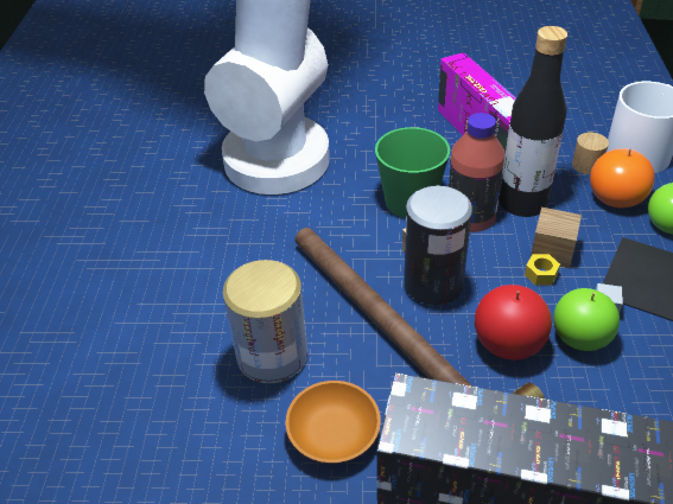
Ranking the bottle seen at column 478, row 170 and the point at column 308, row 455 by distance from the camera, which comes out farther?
The bottle seen at column 478, row 170.
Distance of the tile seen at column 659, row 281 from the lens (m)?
Around 0.837 m.
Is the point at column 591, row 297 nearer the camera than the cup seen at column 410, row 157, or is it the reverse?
The point at column 591, row 297.
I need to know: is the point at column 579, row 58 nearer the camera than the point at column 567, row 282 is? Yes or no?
No.
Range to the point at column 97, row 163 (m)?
Around 1.035 m.
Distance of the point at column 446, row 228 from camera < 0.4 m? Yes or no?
No.
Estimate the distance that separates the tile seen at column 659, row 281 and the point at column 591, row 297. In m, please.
Around 0.142 m.
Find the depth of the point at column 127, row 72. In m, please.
Around 1.203 m.
